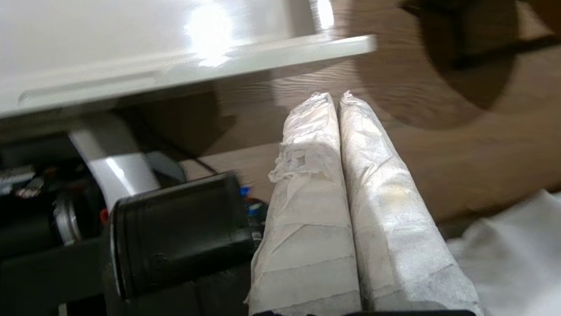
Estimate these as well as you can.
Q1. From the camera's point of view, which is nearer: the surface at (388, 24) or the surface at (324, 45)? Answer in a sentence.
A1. It's the surface at (324, 45).

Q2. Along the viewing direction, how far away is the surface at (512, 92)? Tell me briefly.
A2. 115.7 centimeters or so.

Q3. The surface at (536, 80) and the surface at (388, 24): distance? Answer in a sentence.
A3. My estimate is 49.8 centimeters.

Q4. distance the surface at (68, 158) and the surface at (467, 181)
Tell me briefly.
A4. Roughly 98.0 centimeters in a straight line.

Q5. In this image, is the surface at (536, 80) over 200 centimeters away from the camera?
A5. No.

